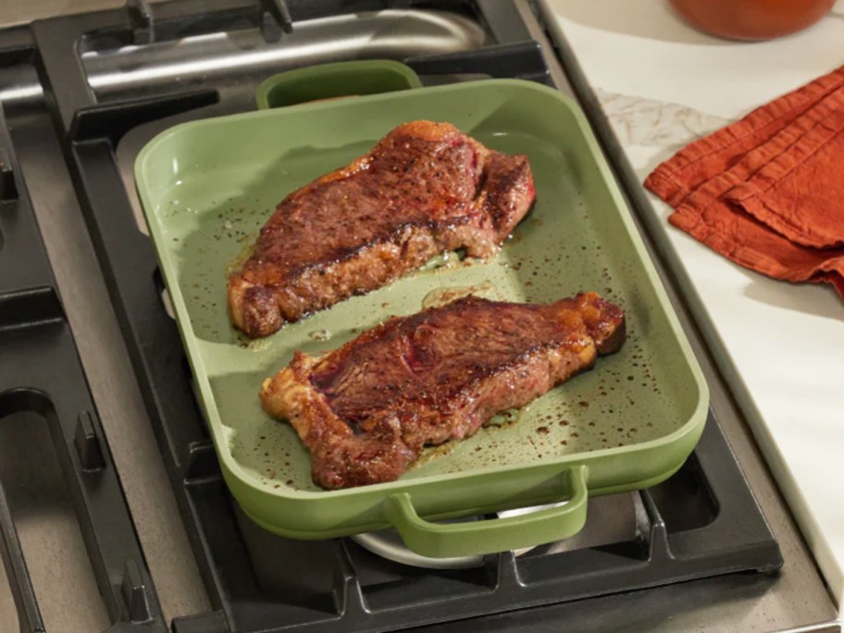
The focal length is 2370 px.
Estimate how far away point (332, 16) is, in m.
1.693
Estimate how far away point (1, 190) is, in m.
1.514
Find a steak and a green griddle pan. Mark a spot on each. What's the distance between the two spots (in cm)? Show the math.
Steak: at (433, 378), depth ≈ 137.7 cm
Green griddle pan: at (533, 264), depth ≈ 148.5 cm
Offset across the image ≈ 9.4 cm
Depth offset = 148.5 - 137.7 = 10.8 cm
Straight-line distance = √(offset across the image² + depth offset²) = √(9.4² + 10.8²) = 14.3 cm
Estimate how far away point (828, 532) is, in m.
1.349
